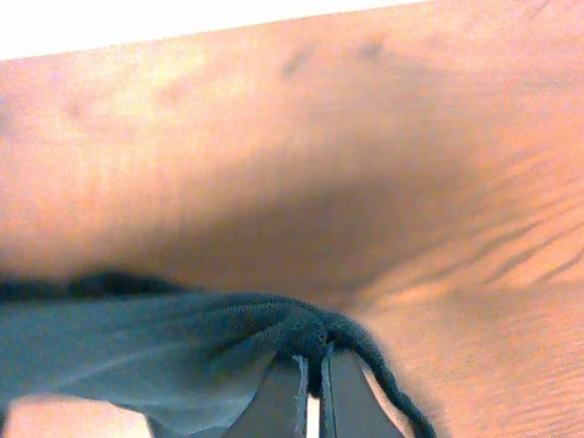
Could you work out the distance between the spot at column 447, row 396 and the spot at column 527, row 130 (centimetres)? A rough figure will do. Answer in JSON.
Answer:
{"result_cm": 27}
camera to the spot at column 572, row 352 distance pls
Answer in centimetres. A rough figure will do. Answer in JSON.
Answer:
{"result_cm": 31}
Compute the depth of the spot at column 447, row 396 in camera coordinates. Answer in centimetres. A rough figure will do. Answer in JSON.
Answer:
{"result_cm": 31}
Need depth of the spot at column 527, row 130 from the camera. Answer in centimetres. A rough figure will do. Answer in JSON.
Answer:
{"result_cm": 38}
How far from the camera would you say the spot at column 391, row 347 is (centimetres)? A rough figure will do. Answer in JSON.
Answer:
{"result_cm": 32}
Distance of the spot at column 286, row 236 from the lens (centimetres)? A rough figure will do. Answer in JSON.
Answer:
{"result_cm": 37}
